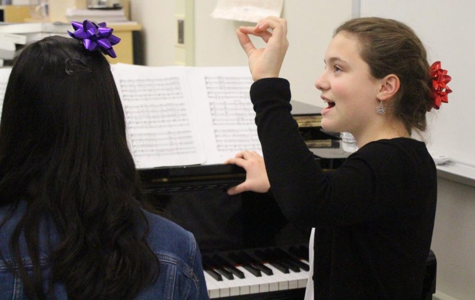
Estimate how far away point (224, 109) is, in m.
4.752
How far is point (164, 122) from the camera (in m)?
4.688
